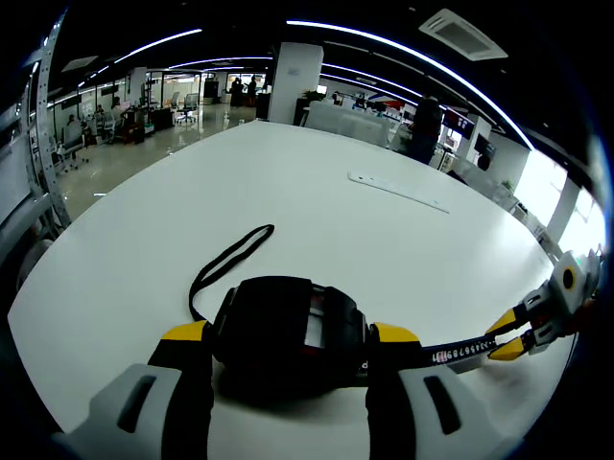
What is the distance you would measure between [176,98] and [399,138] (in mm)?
5476

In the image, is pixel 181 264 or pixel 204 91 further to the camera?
pixel 204 91

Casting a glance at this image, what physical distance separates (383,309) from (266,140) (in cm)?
58.6

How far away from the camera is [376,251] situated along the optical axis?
10.03 inches

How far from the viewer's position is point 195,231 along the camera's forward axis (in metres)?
0.225

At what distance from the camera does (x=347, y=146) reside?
72.8cm

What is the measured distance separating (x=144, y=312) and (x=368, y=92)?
630.1 cm

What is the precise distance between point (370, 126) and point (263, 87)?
5.309m

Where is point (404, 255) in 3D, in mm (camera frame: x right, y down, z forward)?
(147, 30, 259)

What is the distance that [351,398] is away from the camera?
11.4 cm

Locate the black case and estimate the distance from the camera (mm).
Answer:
[288,331], 76 mm

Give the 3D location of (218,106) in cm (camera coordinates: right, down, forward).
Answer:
(-231.7, -360.0, 456.1)

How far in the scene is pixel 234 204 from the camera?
0.282 meters

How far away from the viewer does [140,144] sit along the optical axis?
2645 millimetres

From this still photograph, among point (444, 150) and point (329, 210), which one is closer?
point (329, 210)

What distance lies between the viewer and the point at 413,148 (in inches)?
91.48

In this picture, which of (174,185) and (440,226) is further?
(440,226)

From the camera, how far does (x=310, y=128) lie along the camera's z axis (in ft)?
2.998
